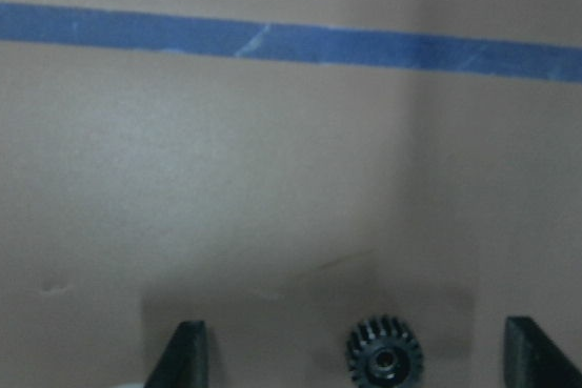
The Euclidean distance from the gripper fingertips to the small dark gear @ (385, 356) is 1.7 cm.
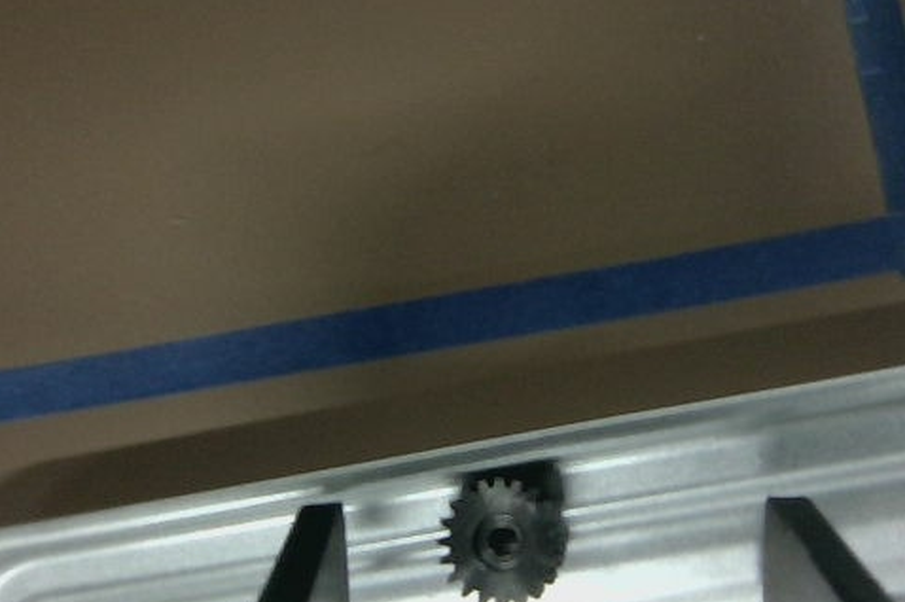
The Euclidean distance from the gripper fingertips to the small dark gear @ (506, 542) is 1.3 cm.
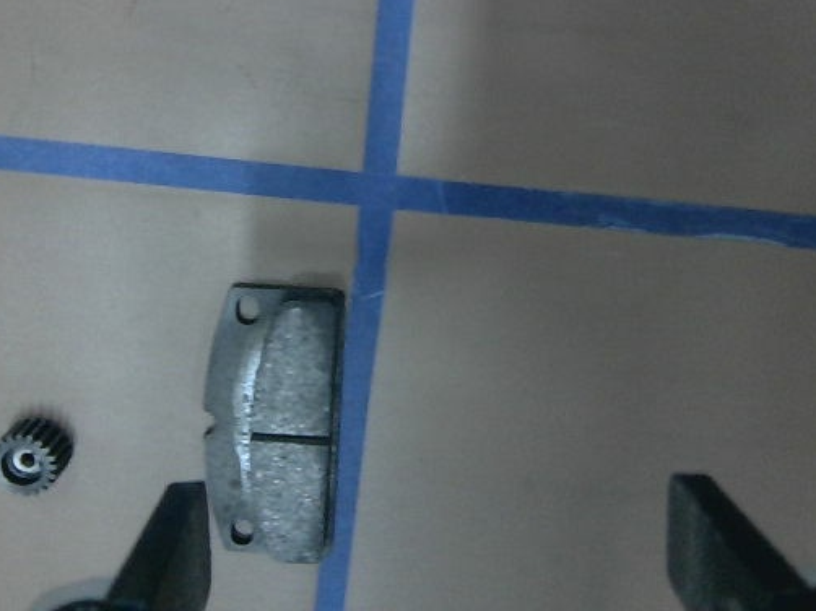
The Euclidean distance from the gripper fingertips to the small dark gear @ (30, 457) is 14.5 cm.
